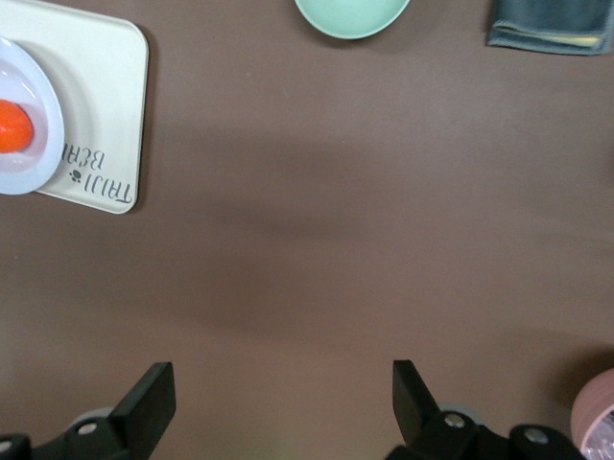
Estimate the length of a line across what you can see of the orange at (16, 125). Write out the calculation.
Real span ≈ 6.5 cm
Endpoints: (16, 104), (16, 150)
Span in pixels = 150 − 104 = 46 px
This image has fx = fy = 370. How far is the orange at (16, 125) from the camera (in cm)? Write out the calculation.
Depth = focal length × real span / span in pixels = 370 × 6.5 / 46 = 52.3 cm
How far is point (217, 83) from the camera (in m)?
0.487
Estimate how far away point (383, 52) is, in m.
0.441
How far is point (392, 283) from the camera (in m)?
0.516
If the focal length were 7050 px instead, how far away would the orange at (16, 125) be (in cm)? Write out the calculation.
Depth = focal length × real span / span in pixels = 7050 × 6.5 / 46 = 996.2 cm
